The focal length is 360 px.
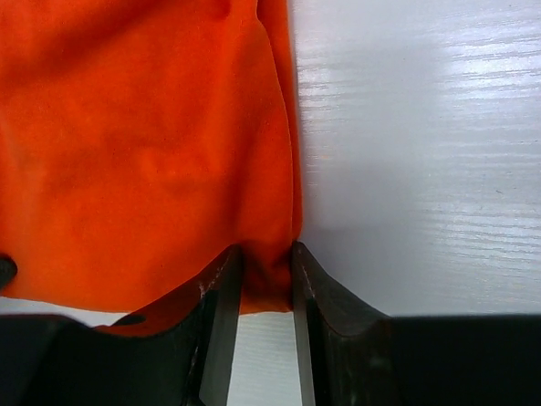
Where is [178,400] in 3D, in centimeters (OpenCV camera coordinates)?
(-1.7, 3.6, 6.4)

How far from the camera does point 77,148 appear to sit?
0.157 m

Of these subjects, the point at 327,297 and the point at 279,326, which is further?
the point at 279,326

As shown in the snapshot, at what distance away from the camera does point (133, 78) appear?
144 millimetres

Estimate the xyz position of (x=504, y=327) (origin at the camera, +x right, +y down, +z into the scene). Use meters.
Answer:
(0.022, 0.012, 0.033)

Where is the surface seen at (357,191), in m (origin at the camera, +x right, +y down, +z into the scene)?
(0.032, -0.004, 0.134)

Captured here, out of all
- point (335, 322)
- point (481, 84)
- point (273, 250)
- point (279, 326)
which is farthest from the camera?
point (279, 326)

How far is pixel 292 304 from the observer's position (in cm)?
14.9

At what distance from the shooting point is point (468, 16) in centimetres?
10.7

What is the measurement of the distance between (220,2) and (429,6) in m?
0.071

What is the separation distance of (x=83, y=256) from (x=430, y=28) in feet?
0.554

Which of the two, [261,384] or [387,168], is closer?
[387,168]

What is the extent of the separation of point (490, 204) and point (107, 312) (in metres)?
0.174

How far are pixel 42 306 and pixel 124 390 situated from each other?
7.38 inches

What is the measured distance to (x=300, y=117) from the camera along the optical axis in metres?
0.133

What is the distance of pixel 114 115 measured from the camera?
0.150m

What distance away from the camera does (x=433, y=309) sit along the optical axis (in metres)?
0.137

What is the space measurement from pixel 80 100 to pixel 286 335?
0.136m

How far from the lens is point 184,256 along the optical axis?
0.155 meters

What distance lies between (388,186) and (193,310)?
0.271ft

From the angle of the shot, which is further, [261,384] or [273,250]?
[261,384]

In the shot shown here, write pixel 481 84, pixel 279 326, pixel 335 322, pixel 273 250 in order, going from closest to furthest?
pixel 335 322 < pixel 481 84 < pixel 273 250 < pixel 279 326

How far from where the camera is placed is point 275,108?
0.131 metres
